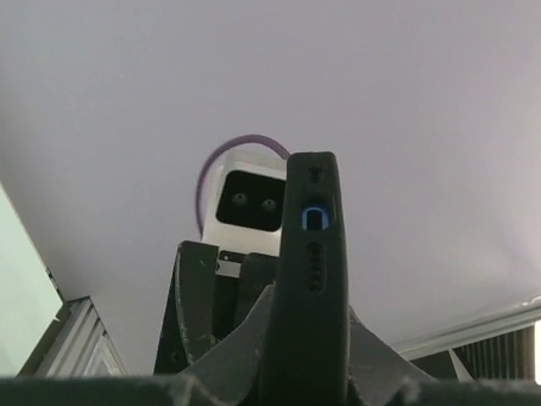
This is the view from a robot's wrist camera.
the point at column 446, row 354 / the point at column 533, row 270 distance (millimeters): 265
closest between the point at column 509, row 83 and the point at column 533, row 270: point at column 509, row 83
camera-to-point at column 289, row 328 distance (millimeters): 75
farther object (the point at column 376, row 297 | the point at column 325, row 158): point at column 376, row 297
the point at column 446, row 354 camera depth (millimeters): 1005
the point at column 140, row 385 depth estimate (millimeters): 35
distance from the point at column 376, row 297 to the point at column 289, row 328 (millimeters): 887
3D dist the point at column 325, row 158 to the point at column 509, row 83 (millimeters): 814
